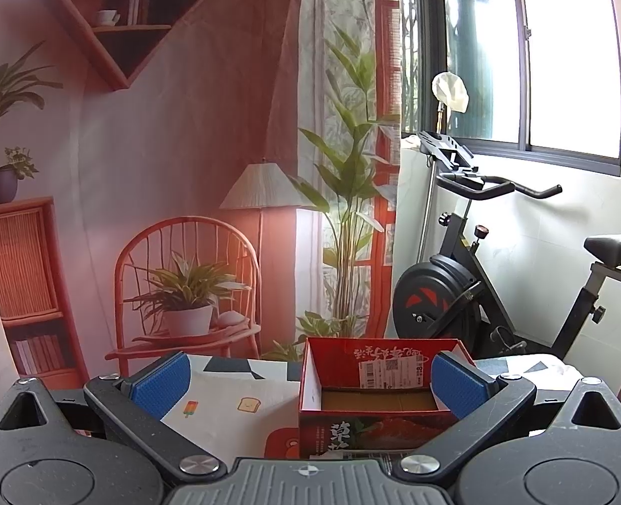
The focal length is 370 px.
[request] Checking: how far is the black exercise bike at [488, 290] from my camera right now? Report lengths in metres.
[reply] The black exercise bike at [488, 290] sits about 1.25 metres away.
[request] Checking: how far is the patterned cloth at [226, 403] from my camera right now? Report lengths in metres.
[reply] The patterned cloth at [226, 403] sits about 0.69 metres away.
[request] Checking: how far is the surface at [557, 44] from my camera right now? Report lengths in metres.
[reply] The surface at [557, 44] sits about 1.17 metres away.
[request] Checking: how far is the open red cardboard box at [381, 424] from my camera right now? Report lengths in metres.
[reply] The open red cardboard box at [381, 424] sits about 0.49 metres away.
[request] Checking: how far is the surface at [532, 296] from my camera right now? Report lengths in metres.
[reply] The surface at [532, 296] sits about 1.34 metres away.
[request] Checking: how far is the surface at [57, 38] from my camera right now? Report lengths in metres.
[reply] The surface at [57, 38] sits about 0.63 metres away.
